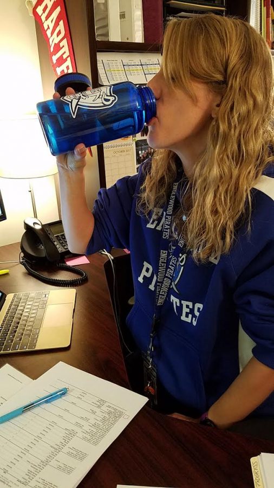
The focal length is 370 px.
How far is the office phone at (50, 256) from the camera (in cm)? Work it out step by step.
Edge pixels: (27, 218), (67, 287)
Actual size across the line of sight ≈ 27.3 cm
Apparent size = √((67 − 27)² + (287 − 218)²) = 80 px
Distance from the camera = focal length × actual size / apparent size = 370 × 27.3 / 80 = 126.3 cm
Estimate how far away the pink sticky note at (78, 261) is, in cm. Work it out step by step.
Edge pixels: (65, 263), (88, 259)
Actual size across the line of sight ≈ 8.0 cm
Apparent size = √((88 − 65)² + (263 − 259)²) = 23 px
Distance from the camera = focal length × actual size / apparent size = 370 × 8.0 / 23 = 128.7 cm
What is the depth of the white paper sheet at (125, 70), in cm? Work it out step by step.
Edge pixels: (97, 67), (160, 67)
Actual size across the line of sight ≈ 22.6 cm
Apparent size = 160 − 97 = 63 px
Distance from the camera = focal length × actual size / apparent size = 370 × 22.6 / 63 = 132.7 cm
